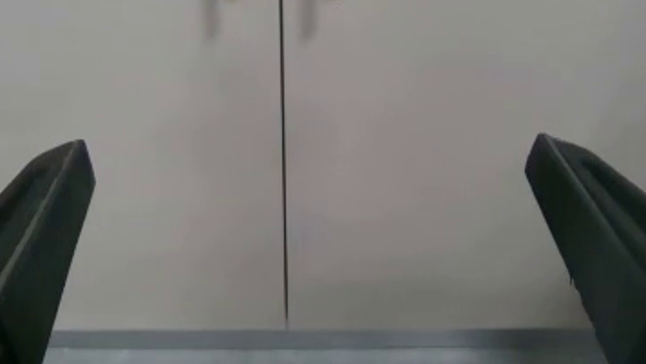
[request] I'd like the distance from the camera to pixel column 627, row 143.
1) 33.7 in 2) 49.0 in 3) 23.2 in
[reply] 3) 23.2 in
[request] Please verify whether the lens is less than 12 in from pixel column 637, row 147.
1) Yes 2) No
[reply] 2) No
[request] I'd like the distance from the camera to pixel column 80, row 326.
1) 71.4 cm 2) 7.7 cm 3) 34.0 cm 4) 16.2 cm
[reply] 1) 71.4 cm
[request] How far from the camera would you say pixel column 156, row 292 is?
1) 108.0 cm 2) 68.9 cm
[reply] 2) 68.9 cm
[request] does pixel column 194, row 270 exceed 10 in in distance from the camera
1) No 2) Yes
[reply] 2) Yes
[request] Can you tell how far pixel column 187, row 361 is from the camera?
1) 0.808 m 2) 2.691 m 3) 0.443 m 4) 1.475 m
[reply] 1) 0.808 m
